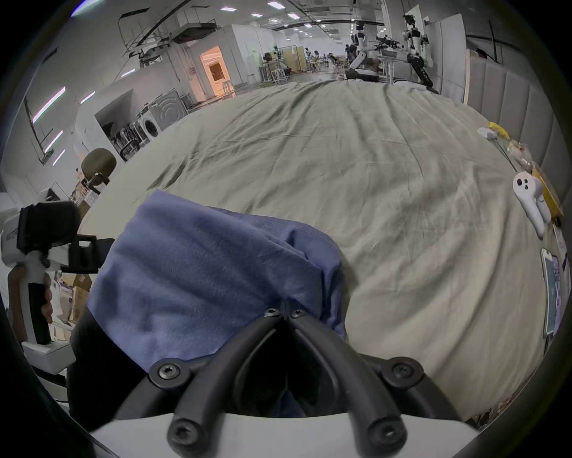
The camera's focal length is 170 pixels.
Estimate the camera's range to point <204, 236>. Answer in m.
0.114 m
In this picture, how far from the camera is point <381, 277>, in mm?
113 mm
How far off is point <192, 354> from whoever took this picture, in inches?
3.6 in
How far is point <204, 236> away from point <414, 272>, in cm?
16.6 cm
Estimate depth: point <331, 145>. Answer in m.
0.223 m
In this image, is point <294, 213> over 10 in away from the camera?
no
